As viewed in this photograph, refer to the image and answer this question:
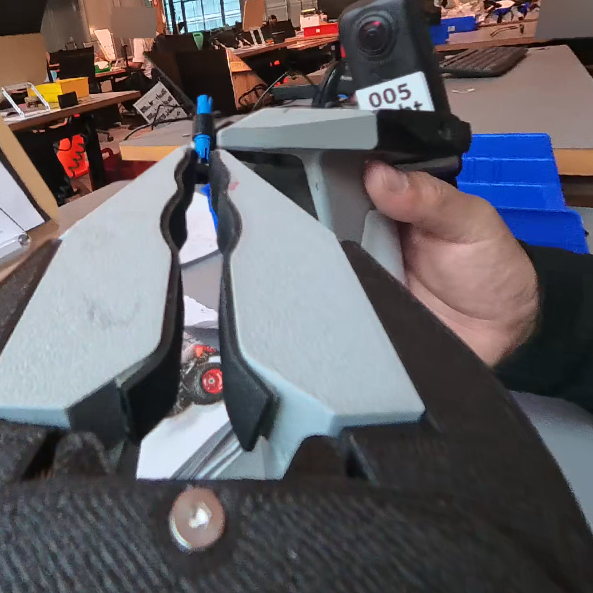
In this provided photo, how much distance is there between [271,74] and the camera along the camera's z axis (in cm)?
380.5

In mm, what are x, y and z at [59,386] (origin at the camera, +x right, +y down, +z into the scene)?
(-35, 13, 66)

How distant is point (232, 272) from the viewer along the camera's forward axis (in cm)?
8.7

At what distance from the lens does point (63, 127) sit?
182.8 cm

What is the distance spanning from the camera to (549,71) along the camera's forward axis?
1.039 meters

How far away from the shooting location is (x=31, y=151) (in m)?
1.744

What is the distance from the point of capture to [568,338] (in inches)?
10.49

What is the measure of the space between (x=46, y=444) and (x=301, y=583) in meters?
0.035

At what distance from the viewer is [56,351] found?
70 millimetres

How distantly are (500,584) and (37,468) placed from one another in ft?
0.172

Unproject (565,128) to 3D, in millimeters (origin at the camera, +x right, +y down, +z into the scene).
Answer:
(327, -223, 631)

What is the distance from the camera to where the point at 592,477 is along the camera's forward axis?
0.290 metres

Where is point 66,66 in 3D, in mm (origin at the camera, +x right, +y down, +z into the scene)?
(-2179, -2172, 3669)

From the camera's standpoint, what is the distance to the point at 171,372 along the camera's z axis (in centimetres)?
7.9
